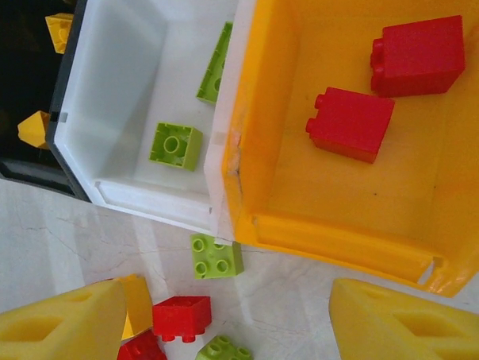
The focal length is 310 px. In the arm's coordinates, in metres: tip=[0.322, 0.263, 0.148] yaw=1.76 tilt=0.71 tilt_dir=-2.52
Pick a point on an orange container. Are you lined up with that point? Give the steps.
Orange container: pixel (328, 234)
Going straight down, the gripper lands at: (291, 260)
Error right in the image ≈ 0.027 m
Error up in the image ≈ 0.018 m
Image right, in the arm's axes = (cos(yaw), sin(yaw)) = (cos(1.76), sin(1.76)) = (-0.188, 0.982)
Image up, in the arm's axes = (-sin(yaw), cos(yaw)) = (-0.982, -0.188)
Move = error right · image right + error up · image up = 0.027 · (-0.188, 0.982) + 0.018 · (-0.982, -0.188) = (-0.023, 0.023) m
Target = tip + move = (0.322, 0.263) + (-0.023, 0.023) = (0.299, 0.286) m
Distance to move = √((-0.023)² + 0.023²) = 0.033 m
Lined up (within 0.02 m)? 0.033 ≥ 0.02, so no
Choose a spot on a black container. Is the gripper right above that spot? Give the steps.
Black container: pixel (11, 165)
Going straight down, the gripper lands at: (291, 260)
Error right in the image ≈ -0.231 m
Error up in the image ≈ 0.078 m
Image right, in the arm's axes = (cos(yaw), sin(yaw)) = (cos(1.76), sin(1.76)) = (-0.188, 0.982)
Image up, in the arm's axes = (-sin(yaw), cos(yaw)) = (-0.982, -0.188)
Move = error right · image right + error up · image up = -0.231 · (-0.188, 0.982) + 0.078 · (-0.982, -0.188) = (-0.033, -0.242) m
Target = tip + move = (0.322, 0.263) + (-0.033, -0.242) = (0.289, 0.021) m
Distance to move = √((-0.033)² + (-0.242)²) = 0.244 m
Lined up (within 0.02 m)? 0.244 ≥ 0.02, so no
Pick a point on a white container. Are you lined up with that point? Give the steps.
White container: pixel (142, 196)
Going straight down, the gripper lands at: (291, 260)
Error right in the image ≈ -0.093 m
Error up in the image ≈ 0.044 m
Image right, in the arm's axes = (cos(yaw), sin(yaw)) = (cos(1.76), sin(1.76)) = (-0.188, 0.982)
Image up, in the arm's axes = (-sin(yaw), cos(yaw)) = (-0.982, -0.188)
Move = error right · image right + error up · image up = -0.093 · (-0.188, 0.982) + 0.044 · (-0.982, -0.188) = (-0.026, -0.100) m
Target = tip + move = (0.322, 0.263) + (-0.026, -0.100) = (0.296, 0.163) m
Distance to move = √((-0.026)² + (-0.100)²) = 0.103 m
Lined up (within 0.02 m)? 0.103 ≥ 0.02, so no
